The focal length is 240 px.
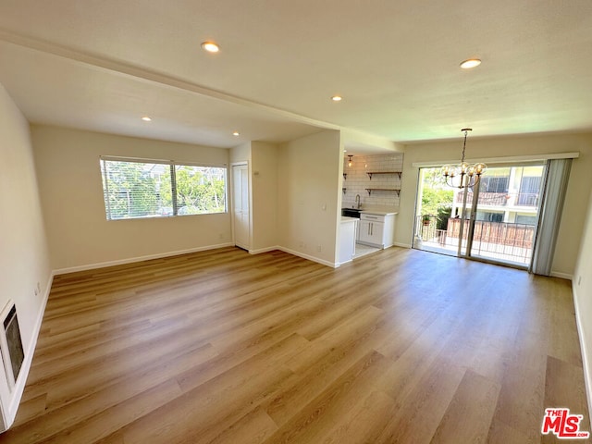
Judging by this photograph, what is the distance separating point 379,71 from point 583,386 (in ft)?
9.96

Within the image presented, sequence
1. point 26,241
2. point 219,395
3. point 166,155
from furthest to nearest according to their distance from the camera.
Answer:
point 166,155 → point 26,241 → point 219,395

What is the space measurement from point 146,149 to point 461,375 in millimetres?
5820

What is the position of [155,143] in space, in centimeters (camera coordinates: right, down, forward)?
(-283, -158, 489)

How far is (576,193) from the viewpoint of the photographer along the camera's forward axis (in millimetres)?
4012

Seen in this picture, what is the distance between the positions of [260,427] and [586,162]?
5.92 meters

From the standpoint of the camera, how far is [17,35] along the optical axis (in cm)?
162

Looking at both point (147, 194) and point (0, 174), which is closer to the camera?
point (0, 174)

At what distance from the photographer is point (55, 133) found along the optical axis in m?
3.90

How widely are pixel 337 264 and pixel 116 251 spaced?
4.22 metres

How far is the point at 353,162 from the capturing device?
688cm

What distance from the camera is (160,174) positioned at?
5008mm

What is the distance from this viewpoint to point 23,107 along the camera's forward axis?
2949mm

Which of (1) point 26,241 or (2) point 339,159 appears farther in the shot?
(2) point 339,159

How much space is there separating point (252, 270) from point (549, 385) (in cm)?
378

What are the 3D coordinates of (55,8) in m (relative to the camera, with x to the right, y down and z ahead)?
(-1.37, -1.22, 1.38)

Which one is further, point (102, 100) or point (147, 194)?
point (147, 194)

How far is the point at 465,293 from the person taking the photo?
3.54 m

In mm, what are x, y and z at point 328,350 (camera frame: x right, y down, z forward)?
(312, 1217, 2299)

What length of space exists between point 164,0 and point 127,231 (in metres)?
4.47

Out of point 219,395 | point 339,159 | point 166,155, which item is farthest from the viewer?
point 166,155

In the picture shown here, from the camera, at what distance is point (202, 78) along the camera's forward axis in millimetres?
2281

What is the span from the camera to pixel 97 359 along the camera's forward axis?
7.01ft
